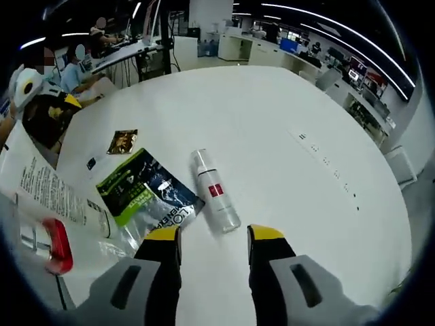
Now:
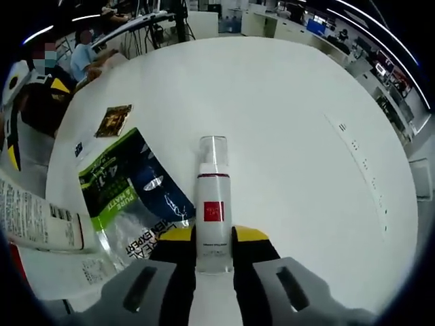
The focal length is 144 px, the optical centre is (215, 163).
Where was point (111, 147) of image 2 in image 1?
[124, 163]
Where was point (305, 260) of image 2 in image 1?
[280, 229]
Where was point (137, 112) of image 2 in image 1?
[142, 135]
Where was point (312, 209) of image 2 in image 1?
[278, 194]
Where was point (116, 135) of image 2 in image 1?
[128, 153]
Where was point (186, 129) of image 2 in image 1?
[184, 148]
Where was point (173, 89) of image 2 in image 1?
[169, 118]
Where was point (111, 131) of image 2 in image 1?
[123, 149]
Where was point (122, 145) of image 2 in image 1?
[133, 161]
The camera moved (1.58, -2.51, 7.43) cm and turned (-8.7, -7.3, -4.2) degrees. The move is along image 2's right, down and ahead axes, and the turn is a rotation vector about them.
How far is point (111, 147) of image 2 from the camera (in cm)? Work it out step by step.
Same point in image 1: (124, 163)
Lens distortion: too large to triangulate
Estimated depth ~ 16.2 cm
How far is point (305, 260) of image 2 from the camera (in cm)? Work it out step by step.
Same point in image 1: (280, 229)
Lens distortion: too large to triangulate
Estimated depth ~ 10.2 cm
